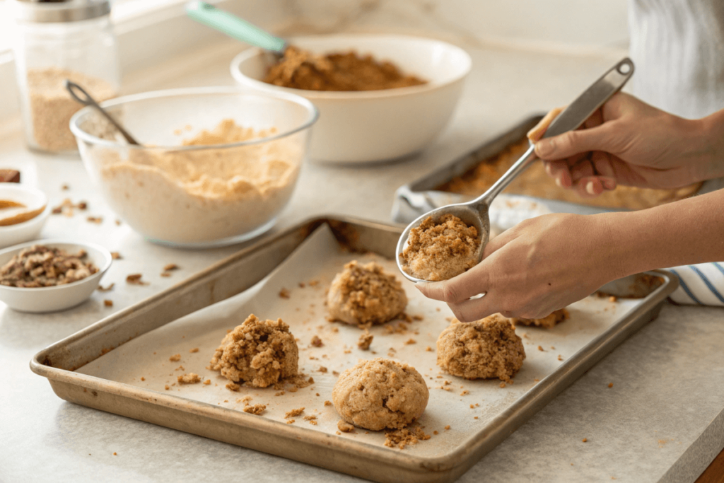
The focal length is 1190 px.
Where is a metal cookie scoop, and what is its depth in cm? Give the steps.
Location: (520, 166)
Edges: (400, 270), (633, 63)
Size in the image = √((633 - 400)² + (270 - 63)²) = 312 px
Actual size ≈ 24.4 cm
Depth = focal length × actual size / size in the image = 1190 × 24.4 / 312 = 93.1 cm
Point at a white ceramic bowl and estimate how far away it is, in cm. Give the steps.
Location: (374, 108)
Edges: (233, 76), (459, 97)
Size in the image = √((459 - 233)² + (97 - 76)²) = 227 px
Actual size ≈ 22.9 cm
Depth = focal length × actual size / size in the image = 1190 × 22.9 / 227 = 120.0 cm
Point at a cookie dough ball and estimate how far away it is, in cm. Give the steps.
Location: (380, 394)
Edges: (331, 395), (428, 394)
Size in the image = √((428 - 331)² + (395 - 394)²) = 97 px
Actual size ≈ 6.4 cm
Depth = focal length × actual size / size in the image = 1190 × 6.4 / 97 = 78.5 cm
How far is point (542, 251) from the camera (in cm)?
76.9
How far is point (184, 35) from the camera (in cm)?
160.1
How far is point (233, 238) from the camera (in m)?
1.041
